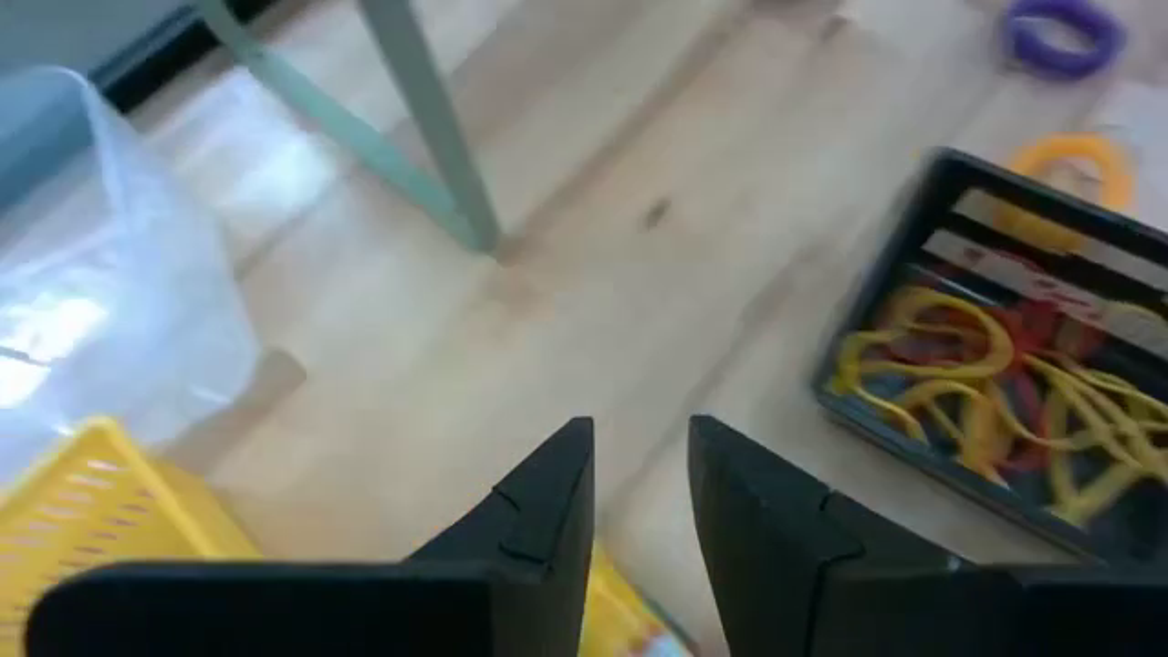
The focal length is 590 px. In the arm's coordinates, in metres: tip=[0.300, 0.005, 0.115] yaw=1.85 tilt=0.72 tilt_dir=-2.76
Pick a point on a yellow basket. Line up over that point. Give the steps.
Yellow basket: at (106, 508)
Where the gripper would land: (645, 501)
Error right in the image ≈ -0.211 m
Error up in the image ≈ -0.004 m
Image right, in the arm's axes = (cos(yaw), sin(yaw)) = (cos(1.85), sin(1.85)) = (-0.276, 0.961)
Image up, in the arm's axes = (-sin(yaw), cos(yaw)) = (-0.961, -0.276)
Move = error right × image right + error up × image up = -0.211 × (-0.276, 0.961) + (-0.004) × (-0.961, -0.276) = (0.062, -0.202) m
Target = tip + move = (0.300, 0.005) + (0.062, -0.202) = (0.362, -0.197) m
Length of the move = √(0.062² + (-0.202)²) = 0.211 m
Lined up before the move (within 0.02 m)? 0.211 ≥ 0.02, so no
